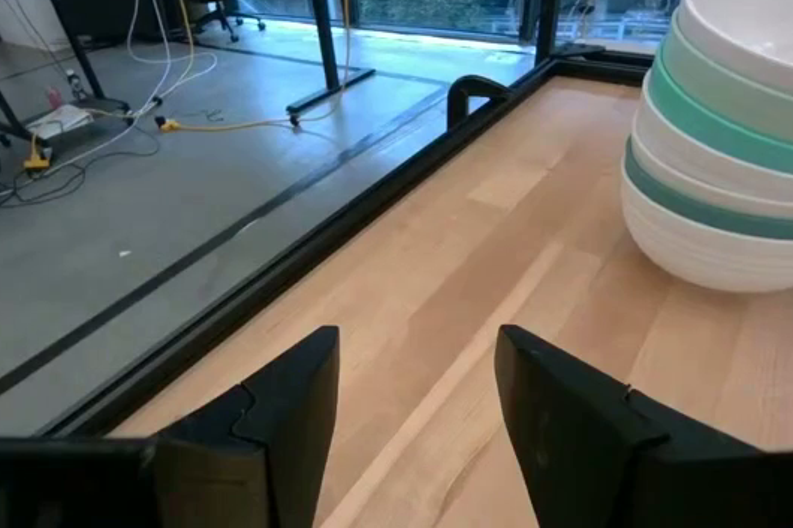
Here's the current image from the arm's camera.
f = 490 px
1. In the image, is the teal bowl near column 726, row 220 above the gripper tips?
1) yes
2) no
1
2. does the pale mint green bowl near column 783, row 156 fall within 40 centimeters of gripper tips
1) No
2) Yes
2
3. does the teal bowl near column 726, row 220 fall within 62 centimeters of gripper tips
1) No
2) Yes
2
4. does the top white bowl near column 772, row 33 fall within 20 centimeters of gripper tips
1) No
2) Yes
1
